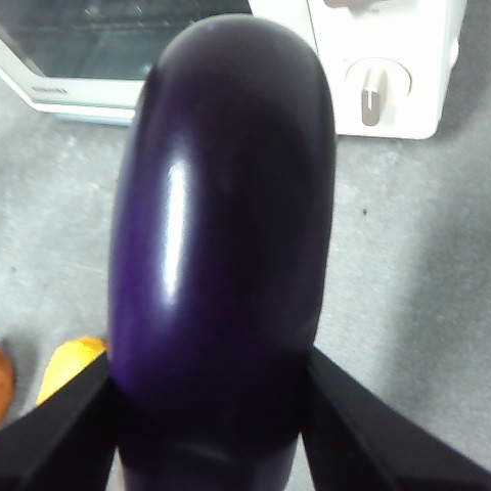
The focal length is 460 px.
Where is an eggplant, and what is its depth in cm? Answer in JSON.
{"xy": [225, 198], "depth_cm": 7.6}
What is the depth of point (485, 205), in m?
0.298
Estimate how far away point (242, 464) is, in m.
0.088
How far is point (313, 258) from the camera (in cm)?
8.4
